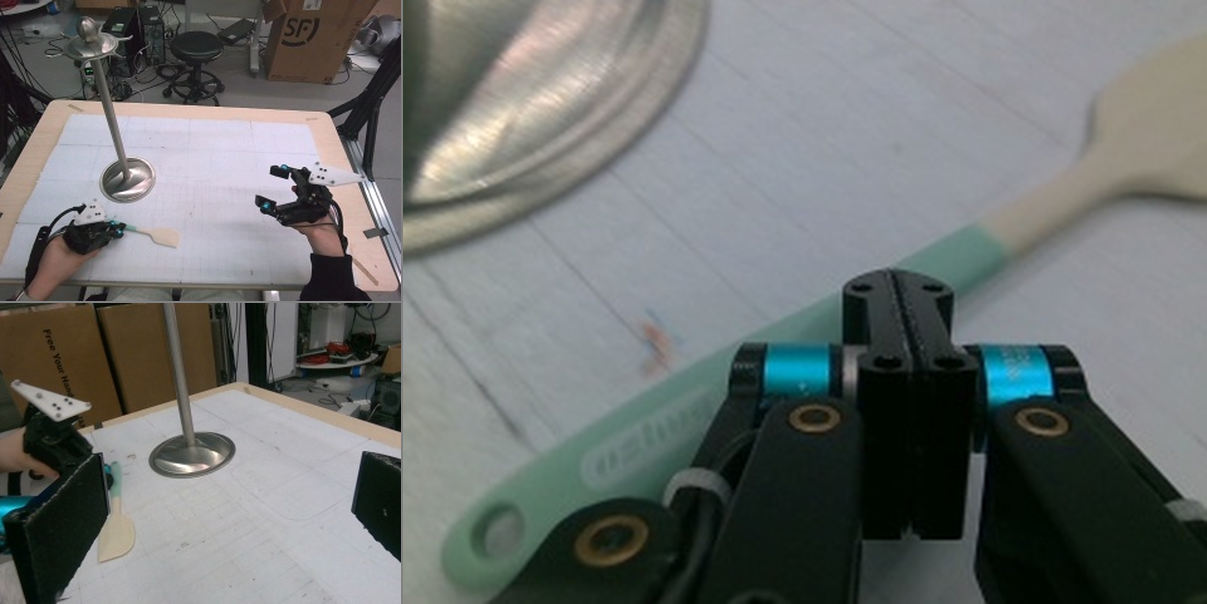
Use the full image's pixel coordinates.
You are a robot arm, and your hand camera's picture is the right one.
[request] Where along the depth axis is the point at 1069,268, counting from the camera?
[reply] 122 mm
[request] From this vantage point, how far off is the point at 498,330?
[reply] 116 mm
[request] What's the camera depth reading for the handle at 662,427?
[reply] 93 mm
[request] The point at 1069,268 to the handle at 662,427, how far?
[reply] 85 mm
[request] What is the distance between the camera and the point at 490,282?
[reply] 120 mm
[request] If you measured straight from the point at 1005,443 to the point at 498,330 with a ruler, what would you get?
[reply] 95 mm
